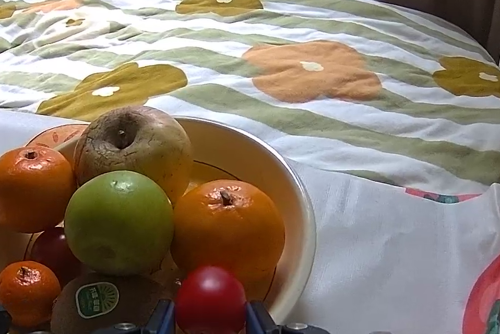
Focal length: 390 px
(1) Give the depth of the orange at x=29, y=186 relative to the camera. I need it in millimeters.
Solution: 202 millimeters.
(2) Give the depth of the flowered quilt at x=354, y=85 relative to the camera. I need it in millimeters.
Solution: 682 millimeters.
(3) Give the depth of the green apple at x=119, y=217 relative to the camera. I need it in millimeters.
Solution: 168 millimeters.
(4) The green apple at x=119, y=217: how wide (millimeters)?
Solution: 53 millimeters.
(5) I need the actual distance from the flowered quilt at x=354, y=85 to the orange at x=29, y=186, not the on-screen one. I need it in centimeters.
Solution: 65.7 centimeters.
